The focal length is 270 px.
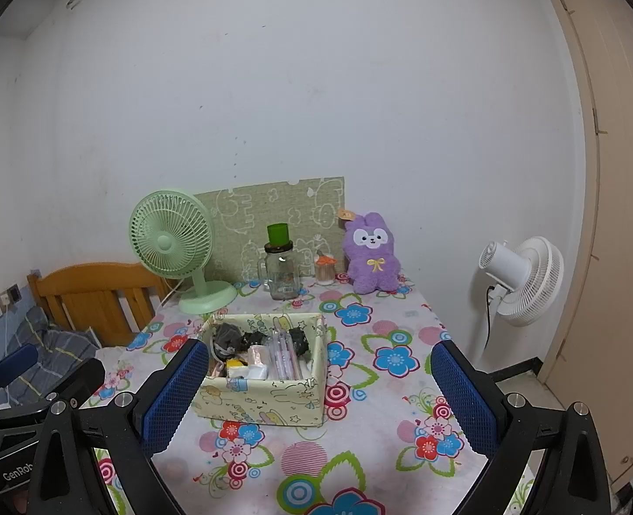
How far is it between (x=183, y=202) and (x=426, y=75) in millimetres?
744

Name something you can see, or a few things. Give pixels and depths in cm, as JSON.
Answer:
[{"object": "white floor fan", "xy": [522, 280], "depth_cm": 61.4}]

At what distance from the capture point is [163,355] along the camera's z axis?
471mm

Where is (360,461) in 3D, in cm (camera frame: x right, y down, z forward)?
(5.3, 24.7, 25.5)

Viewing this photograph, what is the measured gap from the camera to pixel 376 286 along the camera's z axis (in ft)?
2.167

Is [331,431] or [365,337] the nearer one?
[331,431]

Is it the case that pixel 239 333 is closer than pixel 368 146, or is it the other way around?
pixel 239 333

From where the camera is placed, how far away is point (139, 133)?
2.097ft

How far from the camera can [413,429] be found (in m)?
0.287

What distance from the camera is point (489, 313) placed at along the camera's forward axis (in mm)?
692

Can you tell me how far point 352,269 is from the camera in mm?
681

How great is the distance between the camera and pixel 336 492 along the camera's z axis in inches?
8.57

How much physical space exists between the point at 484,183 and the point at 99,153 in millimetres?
1282

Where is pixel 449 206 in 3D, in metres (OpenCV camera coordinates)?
(0.407, -0.159, 0.748)

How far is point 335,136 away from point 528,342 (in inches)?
50.36

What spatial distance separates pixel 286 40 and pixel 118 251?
866mm

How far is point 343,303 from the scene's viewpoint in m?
0.632

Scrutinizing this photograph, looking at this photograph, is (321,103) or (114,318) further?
(114,318)
